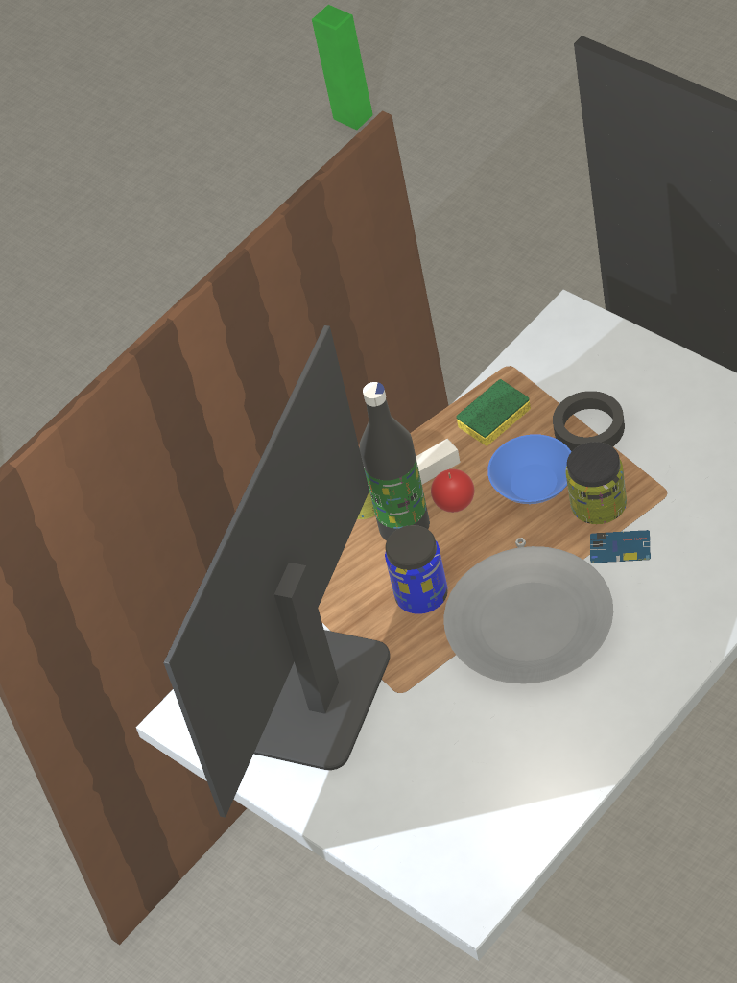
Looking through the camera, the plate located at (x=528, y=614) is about 364 cm away.
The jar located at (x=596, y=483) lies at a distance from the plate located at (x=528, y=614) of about 21 cm.
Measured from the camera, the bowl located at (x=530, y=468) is 381 cm away.
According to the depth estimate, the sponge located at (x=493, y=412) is 386 cm from the camera.
